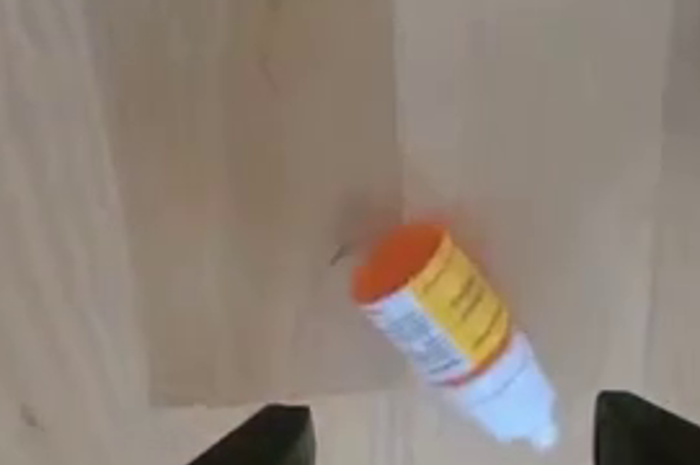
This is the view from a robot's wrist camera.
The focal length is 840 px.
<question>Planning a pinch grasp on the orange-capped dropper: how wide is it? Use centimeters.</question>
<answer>1.8</answer>
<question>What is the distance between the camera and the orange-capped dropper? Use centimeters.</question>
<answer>13.4</answer>
